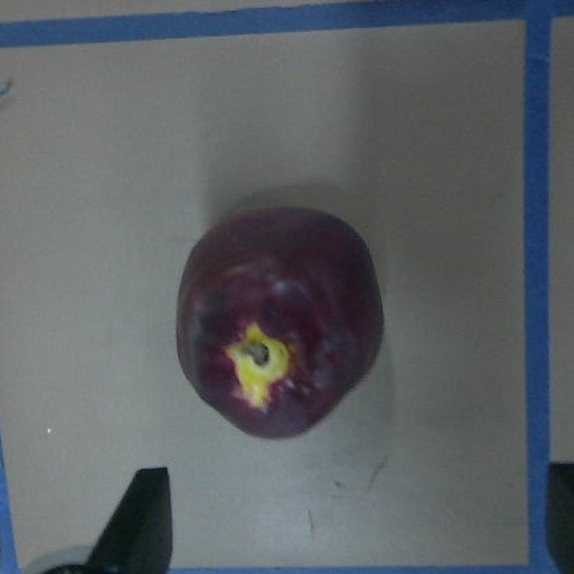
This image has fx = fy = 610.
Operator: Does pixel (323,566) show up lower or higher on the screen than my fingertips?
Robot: In the 2D image, pixel (323,566) appears lower than the fingertips.
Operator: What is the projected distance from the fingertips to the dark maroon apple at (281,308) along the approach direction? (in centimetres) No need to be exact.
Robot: Around 4 centimetres to go.
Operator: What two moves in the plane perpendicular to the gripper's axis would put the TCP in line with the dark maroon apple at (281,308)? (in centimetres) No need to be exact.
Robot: It's 2 centimetres left and 4 centimetres up.
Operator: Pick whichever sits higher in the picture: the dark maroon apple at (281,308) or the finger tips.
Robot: In the picture, the dark maroon apple at (281,308) appears higher than the finger tips.
